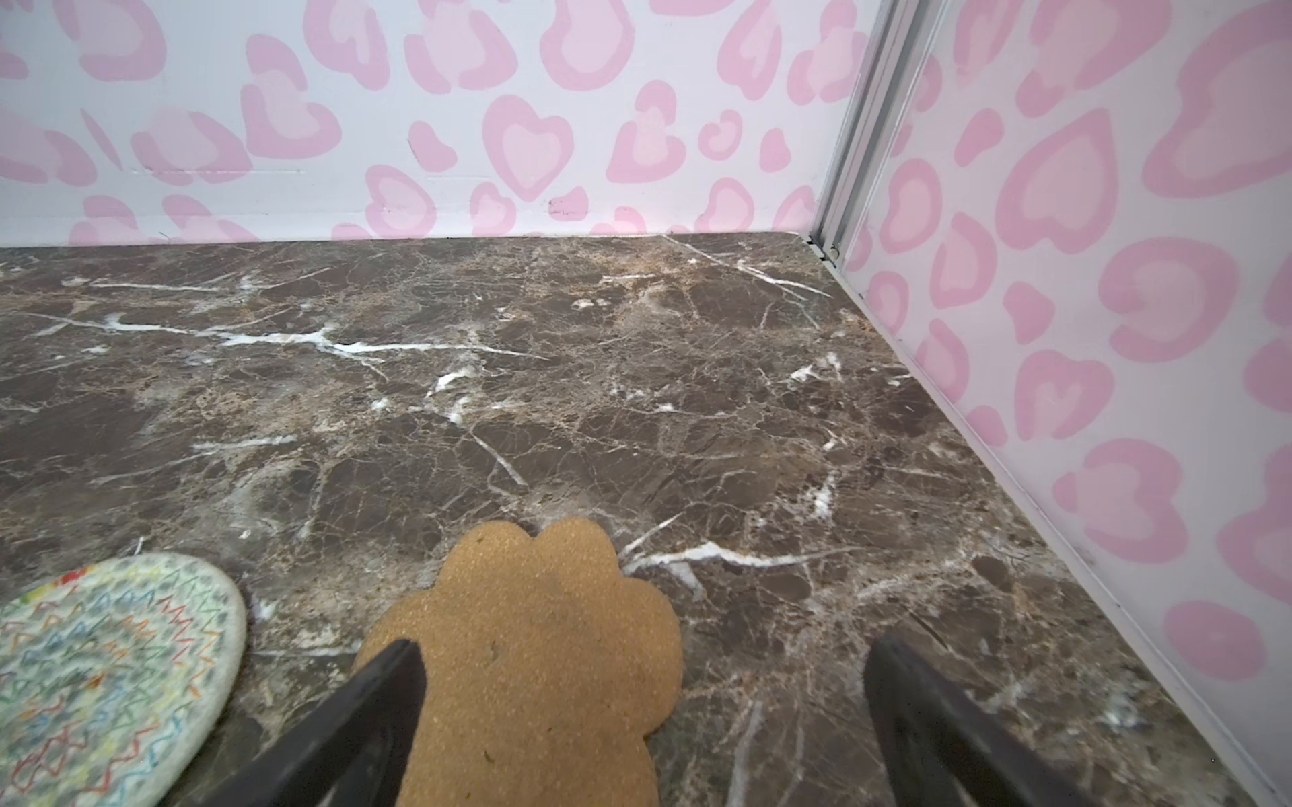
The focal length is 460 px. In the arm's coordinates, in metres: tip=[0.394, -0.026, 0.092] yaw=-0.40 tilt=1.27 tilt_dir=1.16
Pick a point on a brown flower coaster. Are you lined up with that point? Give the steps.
Brown flower coaster: pixel (549, 640)
Where the gripper would land, going straight down: (626, 752)
Error right in the image ≈ -0.030 m
Error up in the image ≈ 0.033 m
Image right, in the arm's axes = (cos(yaw), sin(yaw)) = (cos(-0.40), sin(-0.40)) = (0.921, -0.389)
Image up, in the arm's axes = (-sin(yaw), cos(yaw)) = (0.389, 0.921)
Move = error right * image right + error up * image up = -0.030 * (0.921, -0.389) + 0.033 * (0.389, 0.921) = (-0.015, 0.042) m
New position = tip + move = (0.394, -0.026) + (-0.015, 0.042) = (0.379, 0.016) m
Length of the move = sqrt((-0.015)^2 + 0.042^2) = 0.045 m
Lined up (within 0.02 m)? 0.045 >= 0.02, so no
